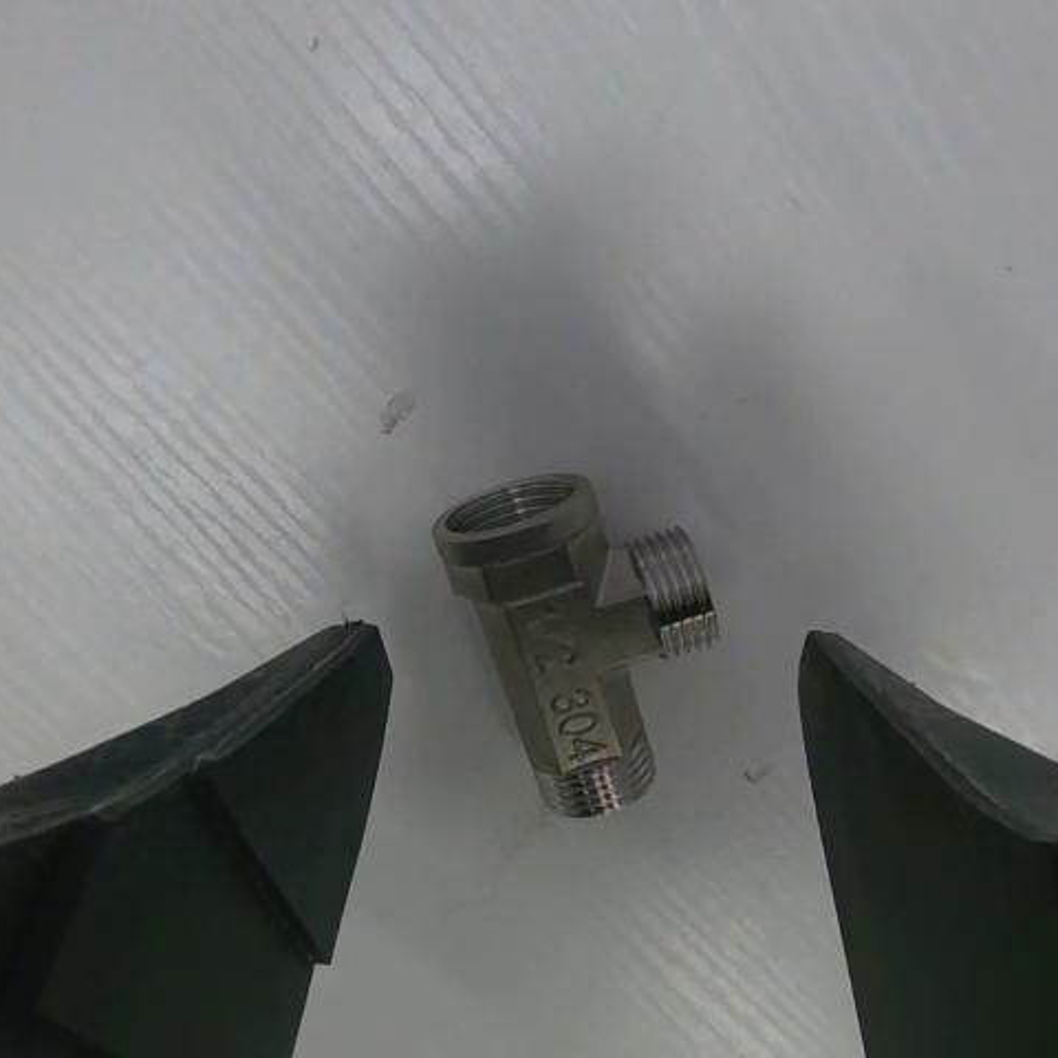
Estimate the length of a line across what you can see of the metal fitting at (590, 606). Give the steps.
Actual size ≈ 5.0 cm
Endpoints: (535, 478), (652, 751)
Apparent size = √((652 − 535)² + (751 − 478)²) = 297 px
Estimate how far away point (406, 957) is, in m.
0.18
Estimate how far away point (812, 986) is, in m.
0.19
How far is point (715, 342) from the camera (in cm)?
15.4
